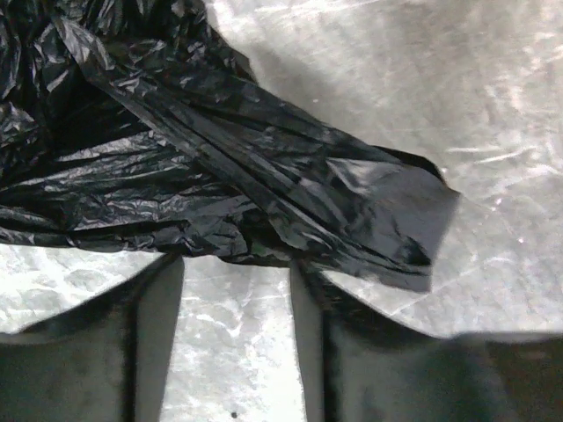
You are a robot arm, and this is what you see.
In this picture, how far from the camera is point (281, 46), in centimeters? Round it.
16
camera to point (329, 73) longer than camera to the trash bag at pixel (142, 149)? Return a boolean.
True
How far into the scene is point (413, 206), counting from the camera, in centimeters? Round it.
11
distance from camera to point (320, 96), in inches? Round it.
7
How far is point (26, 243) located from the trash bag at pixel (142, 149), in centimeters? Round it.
5
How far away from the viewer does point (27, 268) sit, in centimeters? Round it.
18
